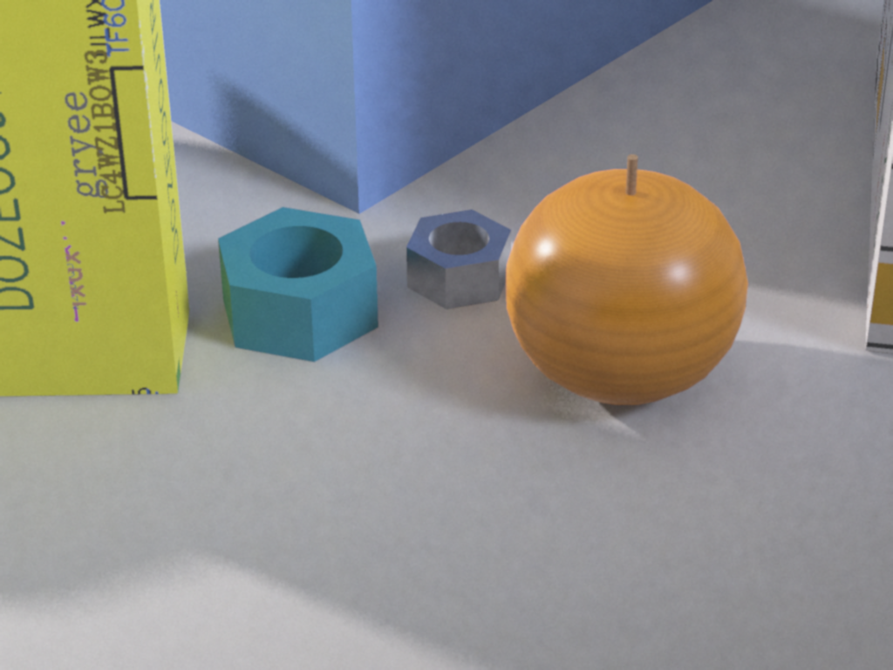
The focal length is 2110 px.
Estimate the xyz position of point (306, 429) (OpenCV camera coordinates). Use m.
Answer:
(-0.035, 0.024, 0.528)

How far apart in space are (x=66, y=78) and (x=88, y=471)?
9.7cm

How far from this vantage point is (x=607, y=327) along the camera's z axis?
501 mm

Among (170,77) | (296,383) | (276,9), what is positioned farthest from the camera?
(170,77)

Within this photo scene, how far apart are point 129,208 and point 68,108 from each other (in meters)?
0.030

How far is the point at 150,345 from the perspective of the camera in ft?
1.736

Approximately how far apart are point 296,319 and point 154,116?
71 mm

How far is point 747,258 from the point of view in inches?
23.10

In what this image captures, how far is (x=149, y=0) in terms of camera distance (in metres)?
0.494

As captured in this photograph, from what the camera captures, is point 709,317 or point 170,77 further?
point 170,77

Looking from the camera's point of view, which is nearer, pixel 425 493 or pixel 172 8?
pixel 425 493

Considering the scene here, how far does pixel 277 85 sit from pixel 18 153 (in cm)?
12.4

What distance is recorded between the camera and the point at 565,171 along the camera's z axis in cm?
62.4

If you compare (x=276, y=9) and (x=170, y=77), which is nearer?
(x=276, y=9)

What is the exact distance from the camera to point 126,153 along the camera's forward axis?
0.496 m

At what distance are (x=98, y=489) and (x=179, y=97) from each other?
0.170 meters

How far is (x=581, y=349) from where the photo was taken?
50.6cm

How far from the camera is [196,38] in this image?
0.621 m

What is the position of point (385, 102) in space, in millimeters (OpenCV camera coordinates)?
(-17, -65, 595)

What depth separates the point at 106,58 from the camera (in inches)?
18.92

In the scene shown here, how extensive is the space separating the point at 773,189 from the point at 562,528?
0.162 metres

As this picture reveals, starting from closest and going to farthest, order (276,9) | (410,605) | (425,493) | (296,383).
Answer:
(410,605)
(425,493)
(296,383)
(276,9)

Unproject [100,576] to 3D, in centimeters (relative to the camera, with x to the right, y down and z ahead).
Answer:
(-7.9, 5.5, 48.5)
